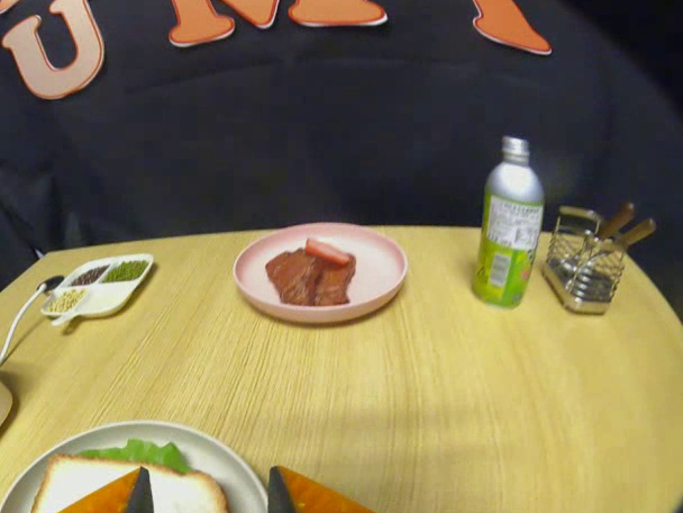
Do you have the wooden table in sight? Yep
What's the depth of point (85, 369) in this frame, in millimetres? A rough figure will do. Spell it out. Three hundred two millimetres
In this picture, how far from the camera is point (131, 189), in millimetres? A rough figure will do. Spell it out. Seven hundred twenty-seven millimetres
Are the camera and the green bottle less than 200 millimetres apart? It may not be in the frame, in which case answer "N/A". Nope
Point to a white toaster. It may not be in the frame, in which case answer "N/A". N/A
